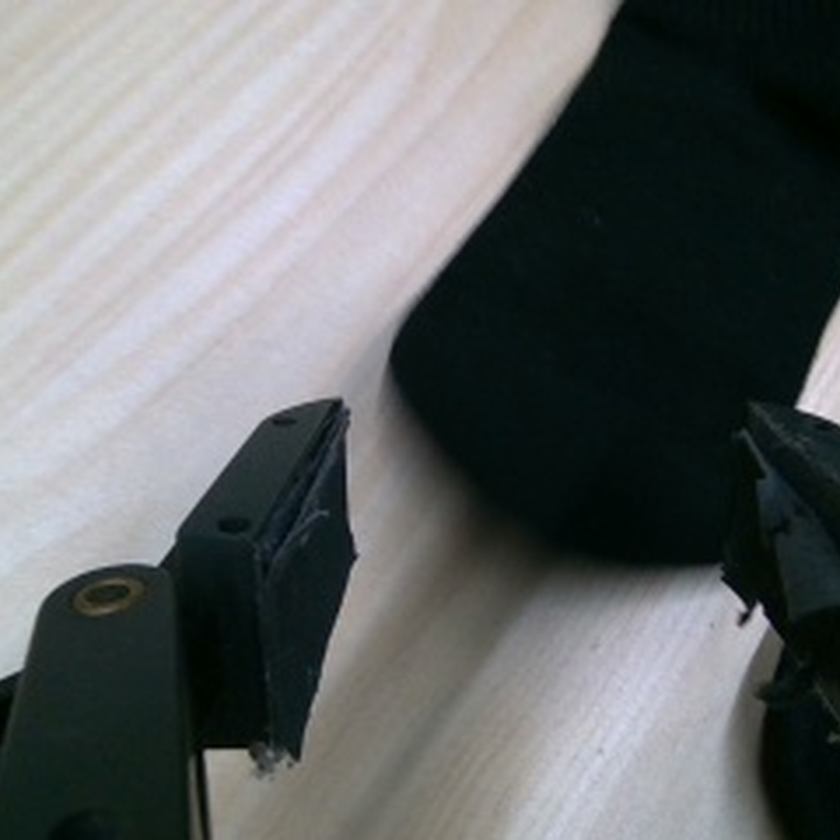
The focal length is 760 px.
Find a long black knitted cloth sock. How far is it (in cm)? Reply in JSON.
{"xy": [621, 309], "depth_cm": 17.6}
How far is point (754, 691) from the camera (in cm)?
15.5
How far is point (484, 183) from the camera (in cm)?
18.2
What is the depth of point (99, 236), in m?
0.163
